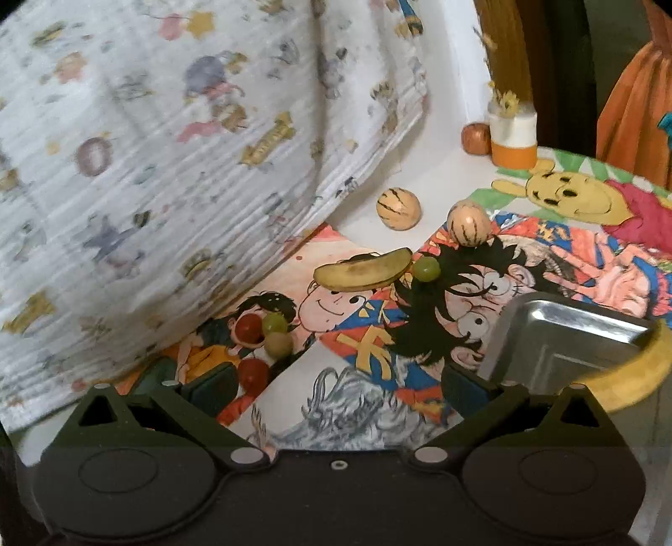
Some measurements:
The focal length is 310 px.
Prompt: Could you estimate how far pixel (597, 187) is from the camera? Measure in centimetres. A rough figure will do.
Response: roughly 33 cm

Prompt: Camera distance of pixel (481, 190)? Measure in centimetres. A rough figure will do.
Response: roughly 40 cm

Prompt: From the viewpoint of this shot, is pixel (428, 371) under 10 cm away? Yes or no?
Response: no

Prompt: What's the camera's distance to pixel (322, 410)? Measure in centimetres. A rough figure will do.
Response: roughly 23 cm

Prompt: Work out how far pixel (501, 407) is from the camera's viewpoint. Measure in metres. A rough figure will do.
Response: roughly 0.07 m

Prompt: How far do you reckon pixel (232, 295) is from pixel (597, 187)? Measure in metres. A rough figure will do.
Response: roughly 0.52 m

